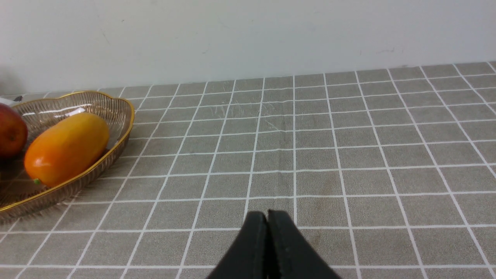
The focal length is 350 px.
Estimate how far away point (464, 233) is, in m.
0.285
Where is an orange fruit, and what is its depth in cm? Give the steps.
Location: (66, 147)
Endpoints: (30, 177), (104, 120)
Size in pixels = sqrt((104 - 30)^2 + (177 - 120)^2) = 93 px
Physical size ≈ 10.7 cm
Distance from the camera = focal length * physical size / size in pixels = 350 * 10.7 / 93 = 40.3 cm
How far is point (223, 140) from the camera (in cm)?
44.1
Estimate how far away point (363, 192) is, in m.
0.336
